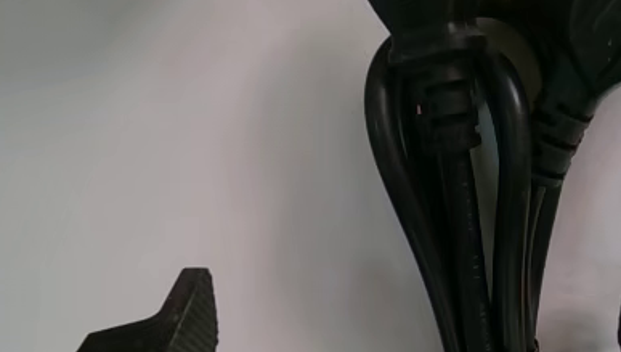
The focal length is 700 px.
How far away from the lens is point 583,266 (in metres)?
0.168

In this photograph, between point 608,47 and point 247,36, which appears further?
point 247,36

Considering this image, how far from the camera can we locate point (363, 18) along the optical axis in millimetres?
190

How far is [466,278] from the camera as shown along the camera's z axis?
144 millimetres

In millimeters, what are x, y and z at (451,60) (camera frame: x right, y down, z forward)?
(27, -22, 135)

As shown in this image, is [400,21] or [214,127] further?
[214,127]

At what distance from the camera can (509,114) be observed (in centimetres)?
13.8

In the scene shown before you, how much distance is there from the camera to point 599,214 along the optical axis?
0.165 meters

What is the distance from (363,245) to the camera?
19.7cm

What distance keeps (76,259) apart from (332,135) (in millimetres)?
110

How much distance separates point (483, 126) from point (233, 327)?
0.115 m

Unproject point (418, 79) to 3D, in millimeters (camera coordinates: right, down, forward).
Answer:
(21, -19, 139)

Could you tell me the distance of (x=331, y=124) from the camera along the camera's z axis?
0.197 meters

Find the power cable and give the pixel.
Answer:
(485, 291)

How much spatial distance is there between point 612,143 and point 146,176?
0.465 ft

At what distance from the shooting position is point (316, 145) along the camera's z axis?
0.200 m

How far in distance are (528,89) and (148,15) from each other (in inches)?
4.88

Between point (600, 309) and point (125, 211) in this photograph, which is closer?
point (600, 309)
